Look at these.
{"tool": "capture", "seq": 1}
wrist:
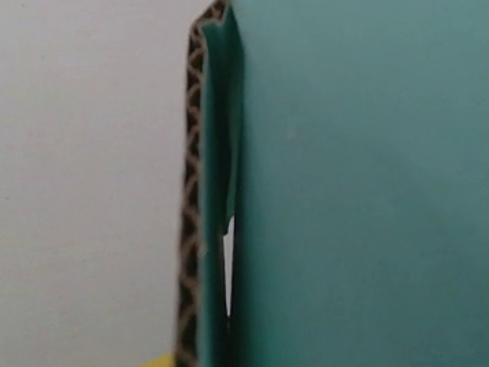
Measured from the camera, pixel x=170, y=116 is 160 mm away.
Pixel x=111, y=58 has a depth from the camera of 159 mm.
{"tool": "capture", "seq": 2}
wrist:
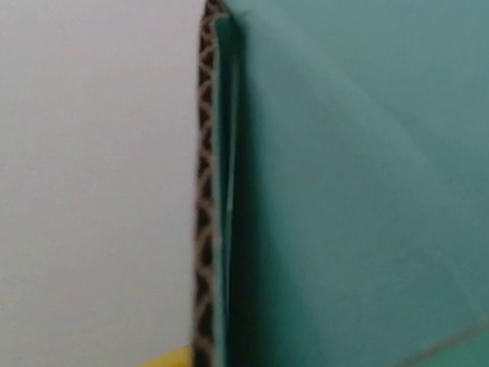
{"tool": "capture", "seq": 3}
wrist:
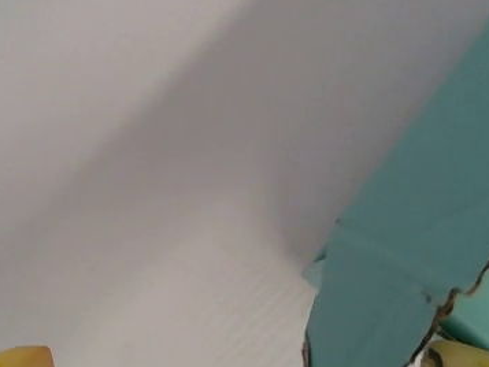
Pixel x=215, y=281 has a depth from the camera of 232 mm.
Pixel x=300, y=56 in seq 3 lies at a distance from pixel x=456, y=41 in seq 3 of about 70 mm.
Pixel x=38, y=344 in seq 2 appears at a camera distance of 129 mm.
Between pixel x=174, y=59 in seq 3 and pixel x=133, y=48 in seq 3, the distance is 20 mm.
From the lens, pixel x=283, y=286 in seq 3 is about 231 mm away.
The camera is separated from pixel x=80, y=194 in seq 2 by 138 mm.
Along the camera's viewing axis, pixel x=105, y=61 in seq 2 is 147 mm out.
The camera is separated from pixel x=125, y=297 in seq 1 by 143 mm.
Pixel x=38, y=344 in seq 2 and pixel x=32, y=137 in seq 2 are 52 mm apart.
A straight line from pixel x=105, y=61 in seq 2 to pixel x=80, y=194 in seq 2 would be 38 mm long.
